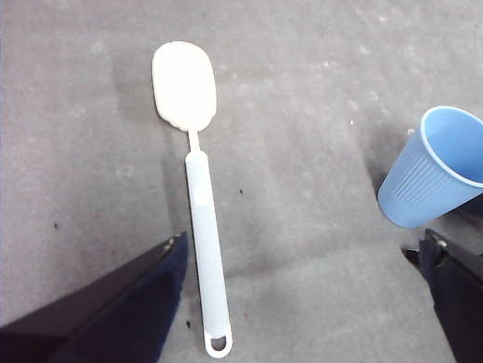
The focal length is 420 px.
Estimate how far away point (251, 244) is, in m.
0.359
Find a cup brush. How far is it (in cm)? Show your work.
Pixel: (200, 206)
Opposite edges: (180, 42), (209, 355)
Span in the image = √((209 - 180)² + (355 - 42)²) = 314 px
True span ≈ 26.6 cm
Depth = focal length × true span / span in the image = 420 × 26.6 / 314 = 35.6 cm
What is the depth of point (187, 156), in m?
0.370
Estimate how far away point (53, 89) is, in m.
0.379
